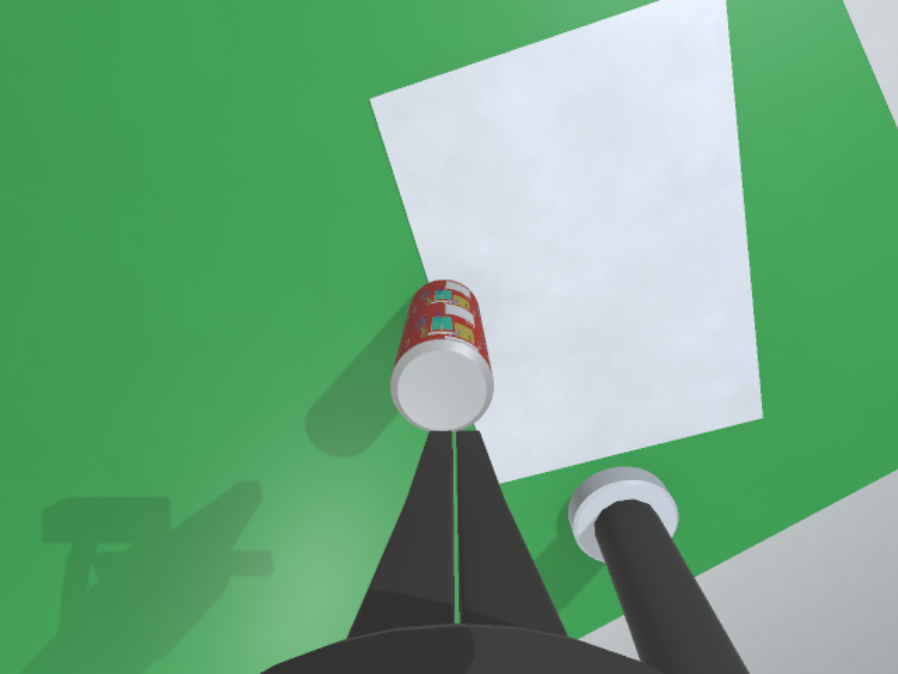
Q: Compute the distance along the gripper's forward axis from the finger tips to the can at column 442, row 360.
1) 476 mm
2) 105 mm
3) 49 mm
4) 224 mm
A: 2) 105 mm
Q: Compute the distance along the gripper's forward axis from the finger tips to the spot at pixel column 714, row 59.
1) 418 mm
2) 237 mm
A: 2) 237 mm
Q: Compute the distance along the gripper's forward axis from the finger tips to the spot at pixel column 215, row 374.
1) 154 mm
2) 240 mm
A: 2) 240 mm
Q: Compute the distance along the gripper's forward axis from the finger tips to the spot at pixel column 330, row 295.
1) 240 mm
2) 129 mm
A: 1) 240 mm
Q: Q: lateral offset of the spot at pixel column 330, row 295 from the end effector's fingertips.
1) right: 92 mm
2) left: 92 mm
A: 2) left: 92 mm
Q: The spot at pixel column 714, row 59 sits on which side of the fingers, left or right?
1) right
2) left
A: 1) right
